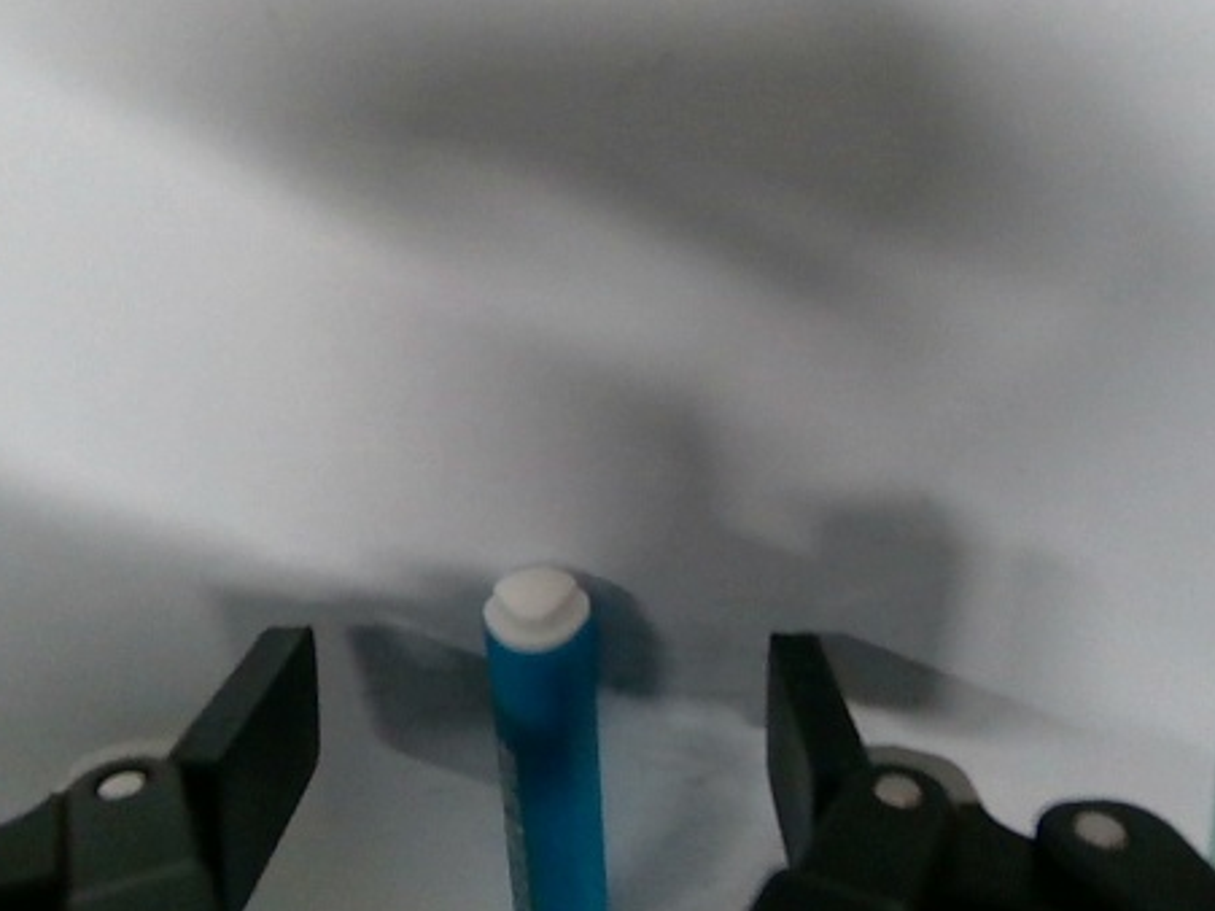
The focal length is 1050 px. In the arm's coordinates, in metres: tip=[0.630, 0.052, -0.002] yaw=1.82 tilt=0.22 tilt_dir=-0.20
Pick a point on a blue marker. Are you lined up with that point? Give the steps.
Blue marker: pixel (548, 766)
Going straight down, the gripper lands at: (549, 680)
Offset right in the image ≈ 0.002 m
Offset up in the image ≈ -0.005 m
Image right, in the arm's axes = (cos(yaw), sin(yaw)) = (cos(1.82), sin(1.82)) = (-0.247, 0.969)
Image up, in the arm's axes = (-sin(yaw), cos(yaw)) = (-0.969, -0.247)
Move = offset right × image right + offset up × image up = 0.002 × (-0.247, 0.969) + (-0.005) × (-0.969, -0.247) = (0.004, 0.003) m
Goal = tip + move = (0.630, 0.052) + (0.004, 0.003) = (0.634, 0.055) m
Distance to move = √(0.004² + 0.003²) = 0.005 m
Lined up (within 0.02 m)? 0.005 < 0.02, so yes
